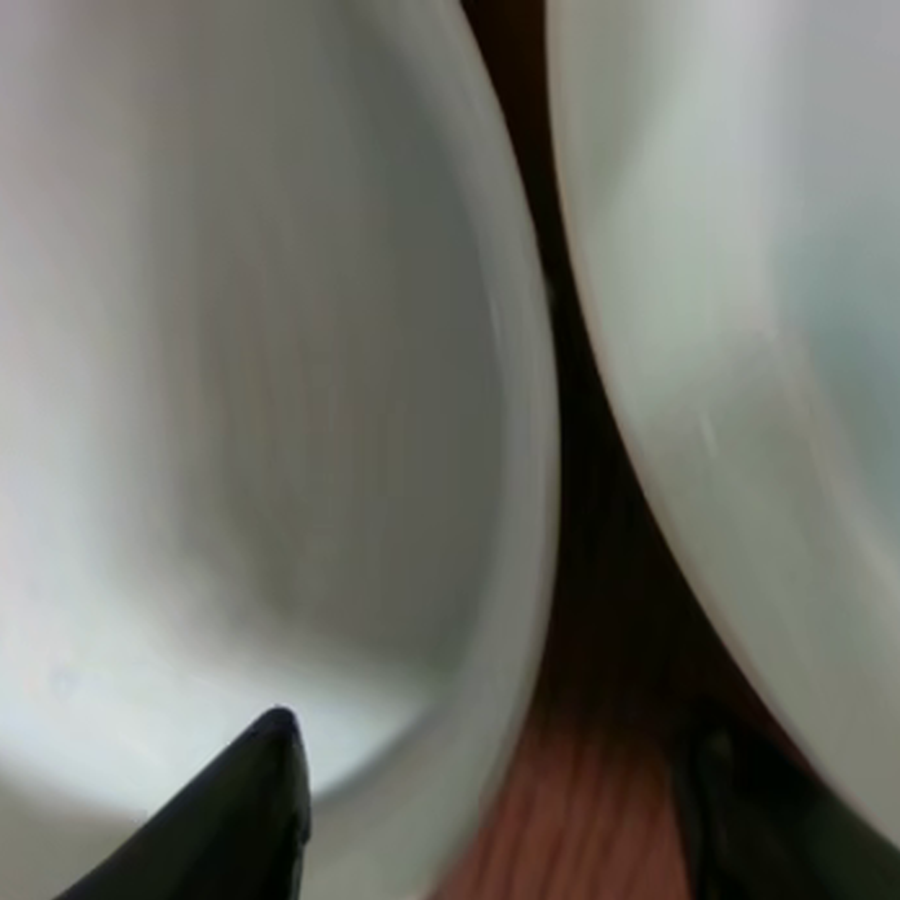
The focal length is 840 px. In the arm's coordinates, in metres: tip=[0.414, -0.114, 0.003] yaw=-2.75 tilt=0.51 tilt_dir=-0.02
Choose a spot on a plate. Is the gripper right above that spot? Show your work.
Plate: pixel (102, 360)
Going straight down, the gripper lands at: (538, 692)
Gap right in the picture ≈ -0.076 m
Gap up in the picture ≈ 0.040 m
Picture right, in the arm's axes = (cos(yaw), sin(yaw)) = (cos(-2.75), sin(-2.75)) = (-0.924, -0.382)
Picture up, in the arm's axes = (-sin(yaw), cos(yaw)) = (0.382, -0.924)
Move = gap right × picture right + gap up × picture up = -0.076 × (-0.924, -0.382) + 0.040 × (0.382, -0.924) = (0.086, -0.008) m
Target = tip + move = (0.414, -0.114) + (0.086, -0.008) = (0.500, -0.122) m
Length of the move = √(0.086² + (-0.008)²) = 0.086 m
Lined up (within 0.02 m)? 0.086 ≥ 0.02, so no
